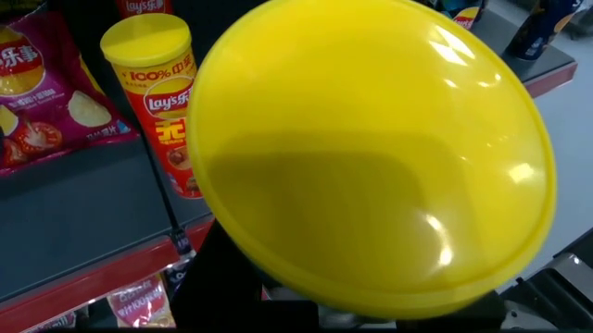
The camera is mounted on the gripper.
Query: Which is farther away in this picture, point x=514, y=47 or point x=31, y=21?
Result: Point x=514, y=47.
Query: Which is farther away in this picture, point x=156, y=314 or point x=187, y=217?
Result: Point x=156, y=314.
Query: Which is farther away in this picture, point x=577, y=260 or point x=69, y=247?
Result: Point x=577, y=260.
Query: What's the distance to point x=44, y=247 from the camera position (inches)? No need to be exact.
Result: 13 in.
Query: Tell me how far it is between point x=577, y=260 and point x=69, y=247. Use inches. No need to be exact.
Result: 26 in.
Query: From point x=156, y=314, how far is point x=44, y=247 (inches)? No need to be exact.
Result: 15 in.
